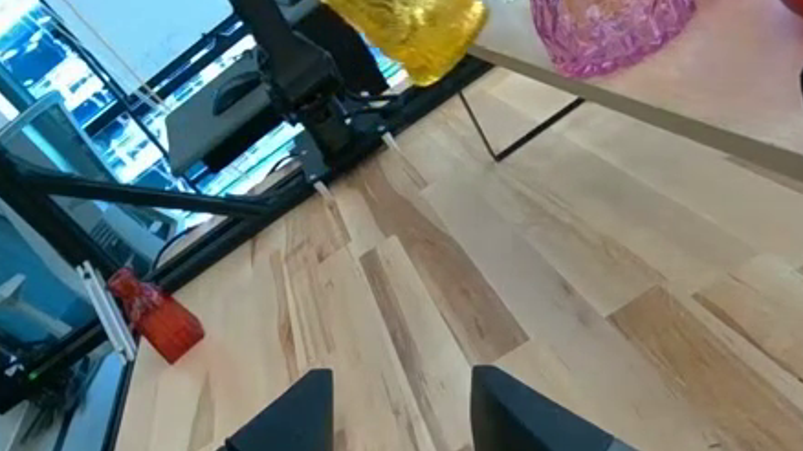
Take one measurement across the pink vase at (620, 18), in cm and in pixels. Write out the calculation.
Actual span ≈ 6.8 cm
Edges: (534, 18), (688, 18)
Span in the image = 688 − 534 = 154 px
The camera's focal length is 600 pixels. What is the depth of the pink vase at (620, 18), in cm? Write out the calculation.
Distance from the camera = focal length × actual span ÷ span in the image = 600 × 6.8 ÷ 154 = 26.5 cm
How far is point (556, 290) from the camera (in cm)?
41.2
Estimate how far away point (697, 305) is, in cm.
33.9
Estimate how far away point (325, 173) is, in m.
0.78
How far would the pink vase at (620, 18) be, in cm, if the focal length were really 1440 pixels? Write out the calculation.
Distance from the camera = focal length × actual span ÷ span in the image = 1440 × 6.8 ÷ 154 = 63.6 cm
